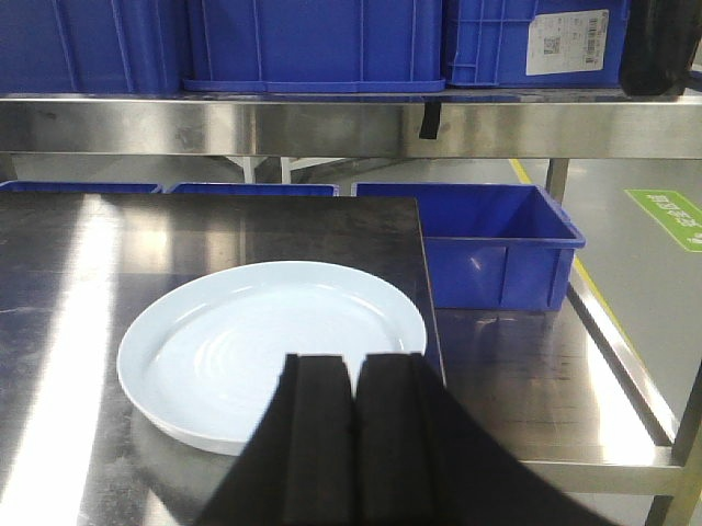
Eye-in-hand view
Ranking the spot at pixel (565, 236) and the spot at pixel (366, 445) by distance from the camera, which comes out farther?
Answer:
The spot at pixel (565, 236).
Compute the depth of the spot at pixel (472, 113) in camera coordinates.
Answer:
Approximately 21.6 in.
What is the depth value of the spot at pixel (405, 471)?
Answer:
Approximately 3.2 in.
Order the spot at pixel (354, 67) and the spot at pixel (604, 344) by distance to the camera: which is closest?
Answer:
The spot at pixel (354, 67).
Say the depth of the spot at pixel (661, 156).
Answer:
Approximately 21.9 in.
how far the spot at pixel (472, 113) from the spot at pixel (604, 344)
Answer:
Approximately 26.2 in.
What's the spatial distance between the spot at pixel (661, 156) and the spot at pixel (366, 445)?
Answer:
Approximately 22.7 in.
